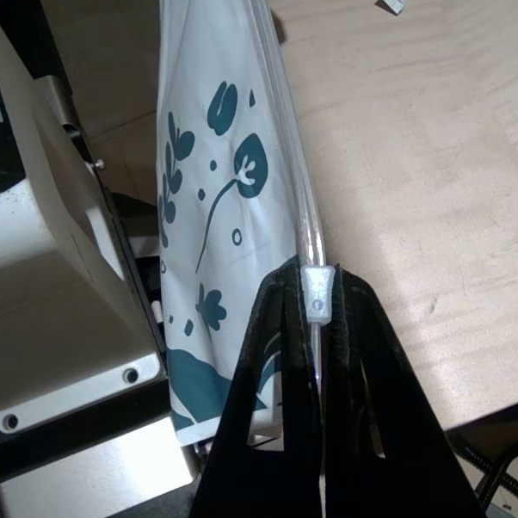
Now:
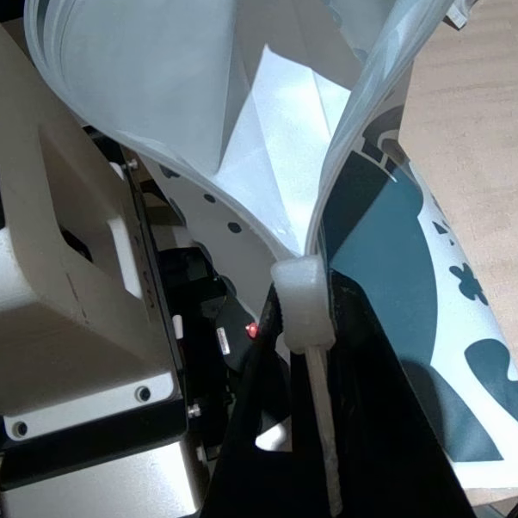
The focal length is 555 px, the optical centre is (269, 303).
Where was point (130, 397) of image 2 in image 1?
[118, 379]
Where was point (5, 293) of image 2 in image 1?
[29, 240]
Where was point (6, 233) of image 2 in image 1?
[27, 184]
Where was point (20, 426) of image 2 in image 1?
[10, 419]
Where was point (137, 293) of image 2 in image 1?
[121, 276]
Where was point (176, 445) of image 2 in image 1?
[166, 421]
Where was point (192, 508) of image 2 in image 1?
[189, 477]
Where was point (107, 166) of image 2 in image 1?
[82, 163]
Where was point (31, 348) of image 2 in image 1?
[39, 311]
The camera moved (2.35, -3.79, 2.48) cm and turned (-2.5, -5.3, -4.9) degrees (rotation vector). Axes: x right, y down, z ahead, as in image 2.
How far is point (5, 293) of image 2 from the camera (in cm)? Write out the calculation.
Match in image 1: (29, 240)
Lens distortion: small
With the camera's turn undone = (29, 240) rotated by (2.5, 5.3, 4.9) degrees = (93, 200)
Parallax in y = 200 − 293 = -93 px
Pixels from centre = 200 − 303 = -103 px
Depth = (focal length × move down − pixels from centre × move ahead) / parallax = (555 × (-3.79) − (-103) × 2.48) / (-93) = (-2103.45 − (-255.44)) / (-93) = -1848.01 / (-93) = 19.9 cm
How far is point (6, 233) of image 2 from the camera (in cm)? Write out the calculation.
Match in image 1: (27, 184)
Lens distortion: small
With the camera's turn undone = (27, 184) rotated by (2.5, 5.3, 4.9) degrees = (95, 145)
Parallax in x = 95 − 6 = 89 px
Pixels from centre = 95 − 269 = -174 px
Depth = (focal length × move right − pixels from centre × move ahead) / parallax = (555 × 2.35 − (-174) × 2.48) / 89 = (1304.25 − (-431.52)) / 89 = 1735.77 / 89 = 19.5 cm
